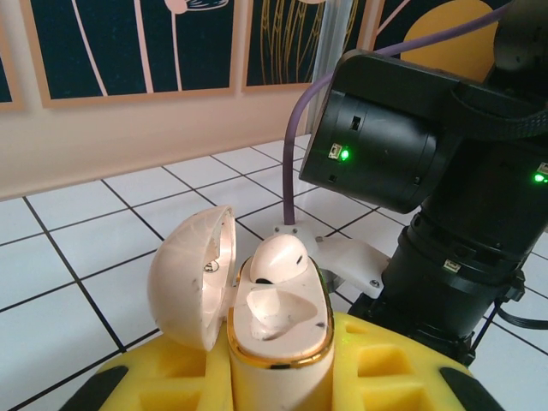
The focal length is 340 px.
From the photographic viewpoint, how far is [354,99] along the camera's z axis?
14.9 centimetres

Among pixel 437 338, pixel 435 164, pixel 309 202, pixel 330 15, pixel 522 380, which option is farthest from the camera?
pixel 330 15

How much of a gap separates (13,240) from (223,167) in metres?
0.325

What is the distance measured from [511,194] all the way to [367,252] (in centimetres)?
10.0

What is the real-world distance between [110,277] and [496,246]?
0.330 metres

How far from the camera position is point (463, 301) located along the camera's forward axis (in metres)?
0.172

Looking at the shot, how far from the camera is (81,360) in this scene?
0.262 metres

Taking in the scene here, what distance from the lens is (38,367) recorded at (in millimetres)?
253

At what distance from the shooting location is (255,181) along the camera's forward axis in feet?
1.874

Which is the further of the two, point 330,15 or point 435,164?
point 330,15

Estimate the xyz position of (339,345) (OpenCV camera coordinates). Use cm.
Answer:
(1.4, 2.9, 7.1)

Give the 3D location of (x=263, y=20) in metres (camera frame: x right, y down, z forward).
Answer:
(-0.017, -0.358, 0.644)

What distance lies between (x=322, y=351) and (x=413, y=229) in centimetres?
14.5

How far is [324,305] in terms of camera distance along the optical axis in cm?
7.5

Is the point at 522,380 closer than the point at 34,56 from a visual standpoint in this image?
Yes

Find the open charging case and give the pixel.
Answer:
[282,321]

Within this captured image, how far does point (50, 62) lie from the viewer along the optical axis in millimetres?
440

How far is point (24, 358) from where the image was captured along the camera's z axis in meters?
0.258
